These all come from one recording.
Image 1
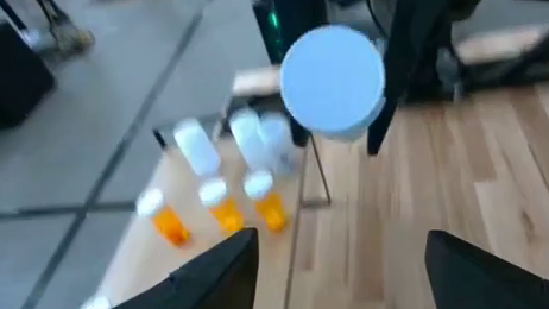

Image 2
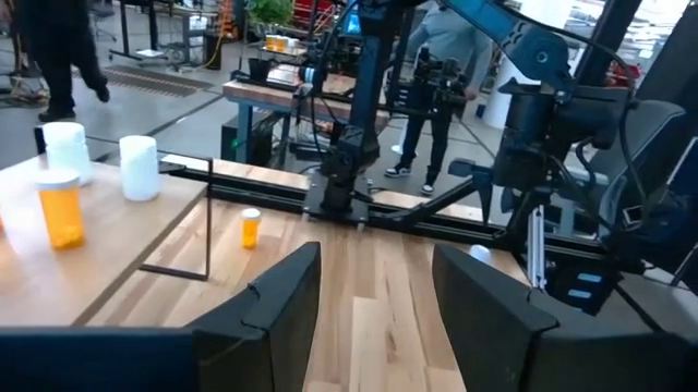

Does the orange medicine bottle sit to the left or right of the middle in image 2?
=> Left.
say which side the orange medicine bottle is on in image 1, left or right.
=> Left.
